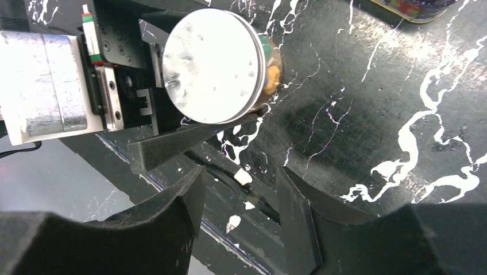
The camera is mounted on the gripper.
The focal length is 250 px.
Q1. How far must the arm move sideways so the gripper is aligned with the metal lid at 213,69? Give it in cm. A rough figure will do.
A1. 2 centimetres left

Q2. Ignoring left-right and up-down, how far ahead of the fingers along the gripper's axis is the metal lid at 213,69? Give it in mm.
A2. 75 millimetres

